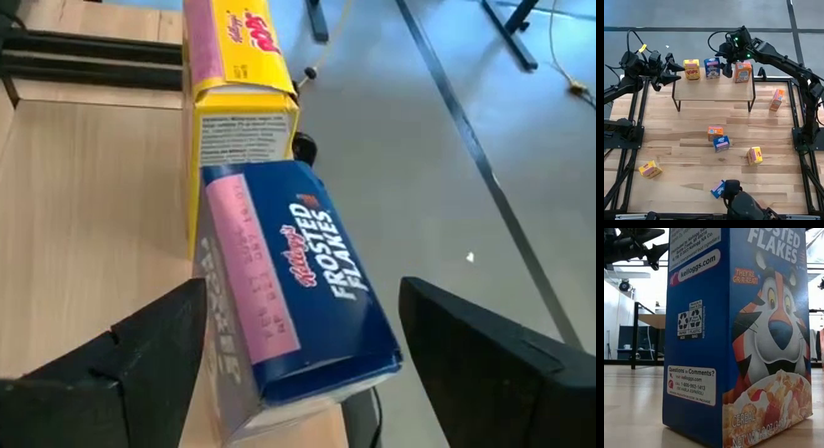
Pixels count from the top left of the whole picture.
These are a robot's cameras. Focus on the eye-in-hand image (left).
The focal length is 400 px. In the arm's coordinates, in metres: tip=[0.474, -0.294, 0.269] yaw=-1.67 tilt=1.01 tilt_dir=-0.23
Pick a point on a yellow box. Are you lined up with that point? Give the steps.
Yellow box: pixel (238, 75)
Spot straight below the gripper: (308, 292)
Gap right in the image ~ -0.024 m
Gap up in the image ~ 0.079 m
Image right, in the arm's axes = (cos(yaw), sin(yaw)) = (cos(-1.67), sin(-1.67)) = (-0.099, -0.995)
Image up, in the arm's axes = (-sin(yaw), cos(yaw)) = (0.995, -0.099)
Move = gap right * image right + gap up * image up = -0.024 * (-0.099, -0.995) + 0.079 * (0.995, -0.099) = (0.081, 0.016) m
Target = tip + move = (0.474, -0.294) + (0.081, 0.016) = (0.555, -0.278) m
Distance to move = sqrt(0.081**2 + 0.016**2) = 0.083 m
Lined up (within 0.02 m)? 0.083 >= 0.02, so no
